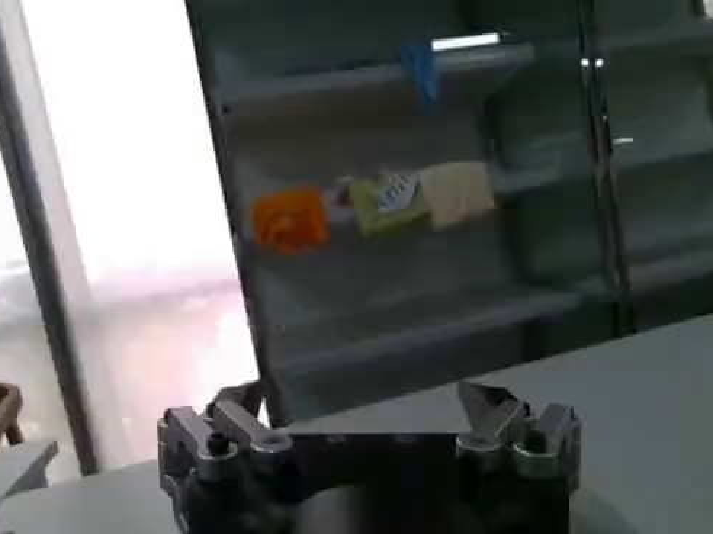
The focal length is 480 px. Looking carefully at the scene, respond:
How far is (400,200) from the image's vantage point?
124.5cm

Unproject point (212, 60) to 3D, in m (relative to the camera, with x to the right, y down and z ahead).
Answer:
(-0.464, -0.666, 1.522)

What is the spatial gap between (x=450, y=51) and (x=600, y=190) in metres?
0.556

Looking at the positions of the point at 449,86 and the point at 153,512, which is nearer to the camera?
the point at 153,512

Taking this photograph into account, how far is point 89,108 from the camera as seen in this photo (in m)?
1.615

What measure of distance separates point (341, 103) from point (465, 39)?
599 mm

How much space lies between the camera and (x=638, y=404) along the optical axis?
0.564 metres

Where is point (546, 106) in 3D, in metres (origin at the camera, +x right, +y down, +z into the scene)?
(0.536, -0.453, 1.384)

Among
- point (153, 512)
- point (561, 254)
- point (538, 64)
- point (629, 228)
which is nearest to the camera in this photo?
point (153, 512)

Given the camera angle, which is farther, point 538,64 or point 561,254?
point 561,254

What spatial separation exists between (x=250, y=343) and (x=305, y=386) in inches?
12.03

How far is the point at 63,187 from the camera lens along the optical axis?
161.3 cm

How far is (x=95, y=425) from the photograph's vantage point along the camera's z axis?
5.469 feet

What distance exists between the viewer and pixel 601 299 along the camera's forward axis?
134.6 cm

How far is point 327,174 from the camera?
1.601 m

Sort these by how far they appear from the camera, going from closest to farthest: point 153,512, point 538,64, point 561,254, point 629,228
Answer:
point 153,512 < point 538,64 < point 561,254 < point 629,228

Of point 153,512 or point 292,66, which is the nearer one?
point 153,512

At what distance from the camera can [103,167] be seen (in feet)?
5.355

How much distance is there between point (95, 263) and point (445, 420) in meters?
1.480

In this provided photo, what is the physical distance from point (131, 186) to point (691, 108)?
2.127 m

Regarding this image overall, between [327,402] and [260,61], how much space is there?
1143mm

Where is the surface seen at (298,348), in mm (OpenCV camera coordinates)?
(-161, 225, 1307)

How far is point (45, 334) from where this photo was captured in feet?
5.350
